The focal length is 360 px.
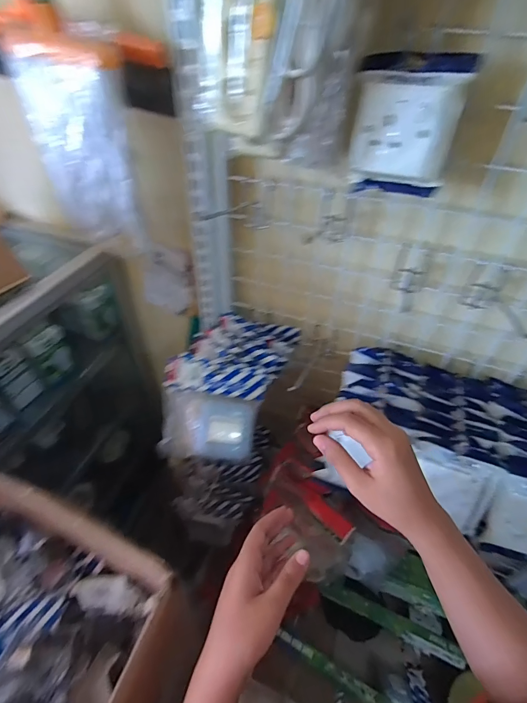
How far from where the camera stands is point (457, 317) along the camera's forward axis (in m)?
0.576

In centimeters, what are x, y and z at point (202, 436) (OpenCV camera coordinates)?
(-8.8, 12.2, 52.1)

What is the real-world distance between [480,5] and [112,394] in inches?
43.58

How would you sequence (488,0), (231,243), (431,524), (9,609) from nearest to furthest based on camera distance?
(431,524) → (488,0) → (9,609) → (231,243)

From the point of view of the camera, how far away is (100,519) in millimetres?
1074

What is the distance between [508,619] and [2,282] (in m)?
0.817

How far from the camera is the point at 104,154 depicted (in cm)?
48.4

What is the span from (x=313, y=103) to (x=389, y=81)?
9.2 cm

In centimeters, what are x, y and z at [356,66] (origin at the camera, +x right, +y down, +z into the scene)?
(9.5, -29.3, 37.3)

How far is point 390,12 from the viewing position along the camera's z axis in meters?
0.365

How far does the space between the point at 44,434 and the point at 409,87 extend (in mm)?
967

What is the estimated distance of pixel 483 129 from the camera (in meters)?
0.420

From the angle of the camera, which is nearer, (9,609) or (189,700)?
(189,700)

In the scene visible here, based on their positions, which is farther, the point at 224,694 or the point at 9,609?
the point at 9,609

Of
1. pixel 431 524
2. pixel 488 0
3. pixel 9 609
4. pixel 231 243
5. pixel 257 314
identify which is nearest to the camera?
pixel 431 524

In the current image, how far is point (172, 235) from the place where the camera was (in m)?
0.644

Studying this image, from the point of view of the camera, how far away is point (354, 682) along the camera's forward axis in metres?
0.961

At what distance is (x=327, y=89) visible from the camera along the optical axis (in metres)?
0.355

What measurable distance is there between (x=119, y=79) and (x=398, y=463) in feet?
1.697

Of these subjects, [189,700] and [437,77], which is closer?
[189,700]

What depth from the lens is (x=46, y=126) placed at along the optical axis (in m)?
0.497

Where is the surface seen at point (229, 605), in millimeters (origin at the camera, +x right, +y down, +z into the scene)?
(-27, 206, 293)

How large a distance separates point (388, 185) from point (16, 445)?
894 millimetres
